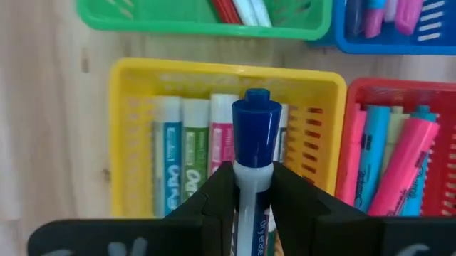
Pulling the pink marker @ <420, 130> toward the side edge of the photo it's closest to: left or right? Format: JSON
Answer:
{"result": "right"}
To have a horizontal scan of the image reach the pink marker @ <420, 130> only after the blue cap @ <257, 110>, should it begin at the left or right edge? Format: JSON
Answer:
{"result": "left"}
